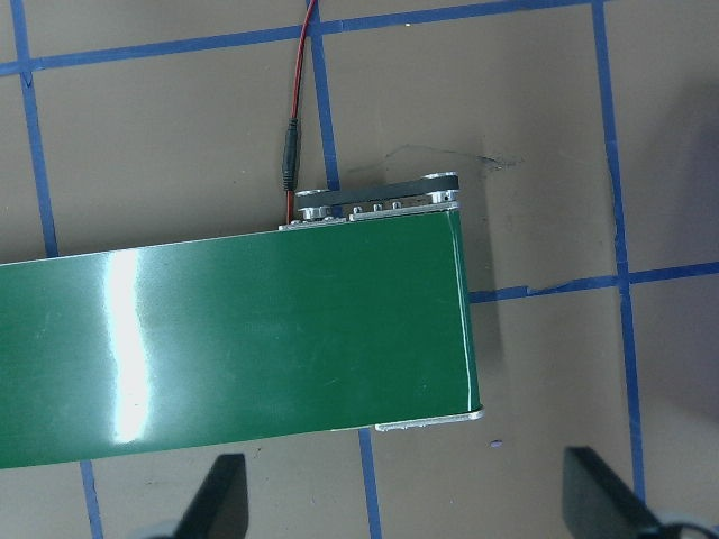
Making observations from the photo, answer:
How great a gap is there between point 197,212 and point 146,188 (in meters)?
0.047

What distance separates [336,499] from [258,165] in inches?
11.76

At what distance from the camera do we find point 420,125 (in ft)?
1.438

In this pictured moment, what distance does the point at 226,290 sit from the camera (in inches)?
14.99

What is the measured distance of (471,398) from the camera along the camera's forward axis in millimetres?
387

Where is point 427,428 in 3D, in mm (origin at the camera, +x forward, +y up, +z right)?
(456, -142, 54)

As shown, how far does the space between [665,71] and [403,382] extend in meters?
0.343

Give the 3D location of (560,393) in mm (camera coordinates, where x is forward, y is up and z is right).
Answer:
(456, -112, 170)

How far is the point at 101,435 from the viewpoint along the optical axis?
38.3cm

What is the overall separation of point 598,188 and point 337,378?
27.3 cm

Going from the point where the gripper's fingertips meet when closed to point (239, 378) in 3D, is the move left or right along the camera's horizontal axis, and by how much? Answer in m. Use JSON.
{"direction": "left", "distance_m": 0.104}

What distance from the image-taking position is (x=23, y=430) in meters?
0.380

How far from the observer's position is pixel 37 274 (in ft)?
1.233

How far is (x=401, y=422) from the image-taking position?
38.6 cm

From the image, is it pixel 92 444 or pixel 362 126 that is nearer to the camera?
pixel 92 444

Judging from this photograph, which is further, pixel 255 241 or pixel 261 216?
pixel 261 216

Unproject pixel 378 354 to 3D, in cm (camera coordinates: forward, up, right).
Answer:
(38.5, -6.5, 0.9)

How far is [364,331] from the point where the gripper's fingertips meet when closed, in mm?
225

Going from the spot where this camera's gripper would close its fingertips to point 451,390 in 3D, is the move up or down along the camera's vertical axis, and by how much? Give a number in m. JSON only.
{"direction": "down", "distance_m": 0.032}

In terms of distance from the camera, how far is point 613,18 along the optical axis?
1.427ft

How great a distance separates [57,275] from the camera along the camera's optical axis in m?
0.377

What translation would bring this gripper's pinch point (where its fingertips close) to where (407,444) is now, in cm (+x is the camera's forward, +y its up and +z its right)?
(29.7, -9.6, 2.5)

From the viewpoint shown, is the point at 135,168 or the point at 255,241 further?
the point at 135,168

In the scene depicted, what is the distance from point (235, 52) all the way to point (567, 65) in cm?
27.9

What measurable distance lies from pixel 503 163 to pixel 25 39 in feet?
1.354
